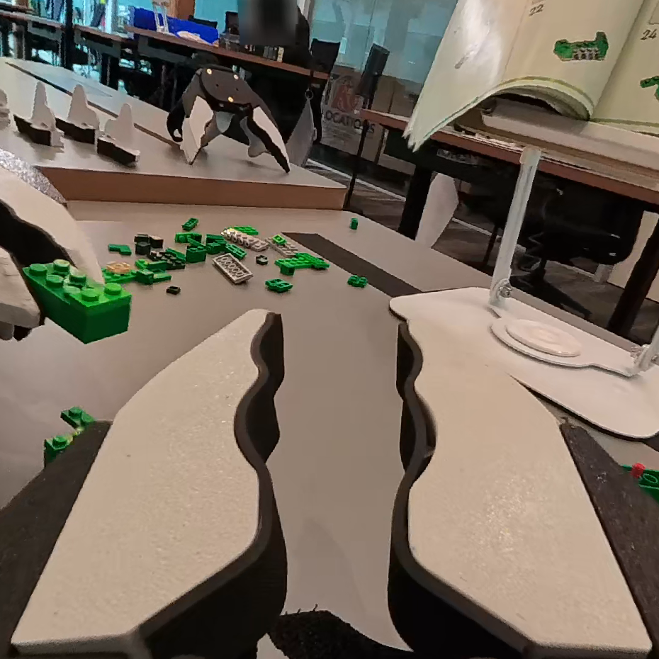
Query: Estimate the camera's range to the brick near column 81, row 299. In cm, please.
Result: 16.7 cm
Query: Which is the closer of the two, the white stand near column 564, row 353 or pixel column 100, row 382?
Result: pixel column 100, row 382
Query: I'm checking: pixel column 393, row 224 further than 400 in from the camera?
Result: no
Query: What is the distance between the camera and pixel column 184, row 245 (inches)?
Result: 20.4 in
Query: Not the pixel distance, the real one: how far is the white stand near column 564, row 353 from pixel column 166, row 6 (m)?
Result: 3.800 m
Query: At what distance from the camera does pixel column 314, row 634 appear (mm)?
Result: 182 mm
